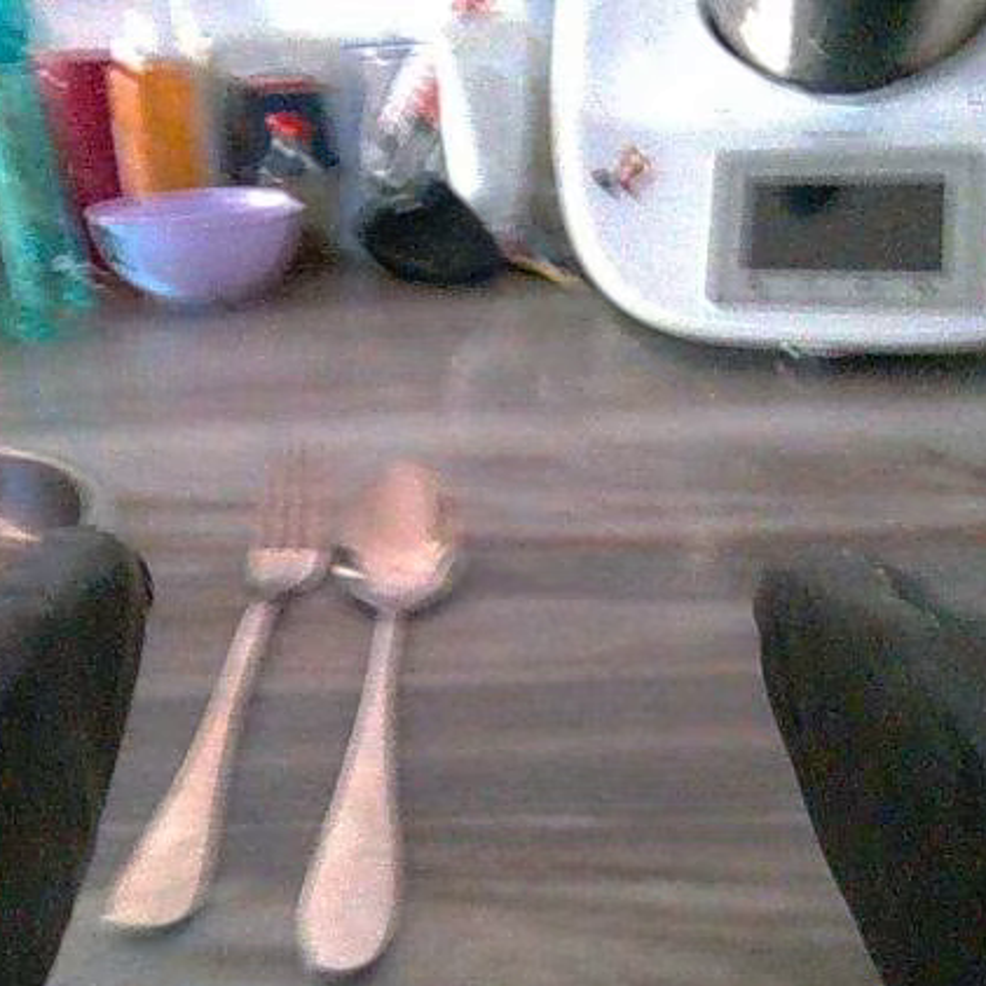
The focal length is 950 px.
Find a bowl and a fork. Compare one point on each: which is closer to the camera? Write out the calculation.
Bowl: at (167, 251), depth ≈ 61.6 cm
Fork: at (160, 888), depth ≈ 19.6 cm
Compare the depths: 19.6 < 61.6
Answer: fork
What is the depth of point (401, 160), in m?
0.707
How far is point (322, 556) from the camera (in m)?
0.315
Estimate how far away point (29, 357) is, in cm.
57.1
